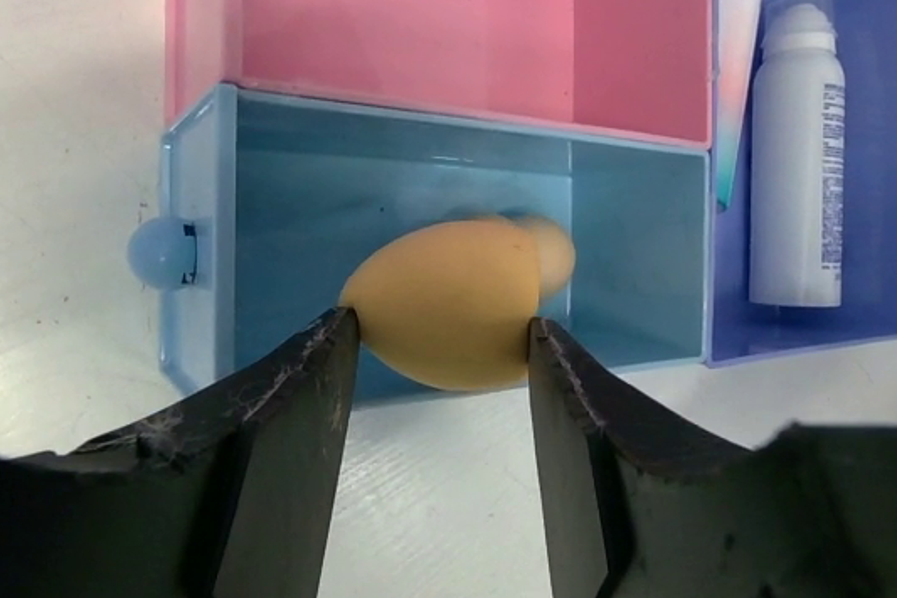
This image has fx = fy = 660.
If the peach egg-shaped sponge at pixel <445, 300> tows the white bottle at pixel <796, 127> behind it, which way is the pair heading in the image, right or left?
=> left
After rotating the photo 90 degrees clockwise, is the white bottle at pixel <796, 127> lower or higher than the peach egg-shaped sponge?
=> lower
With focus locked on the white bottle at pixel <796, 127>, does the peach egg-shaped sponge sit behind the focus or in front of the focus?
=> in front of the focus
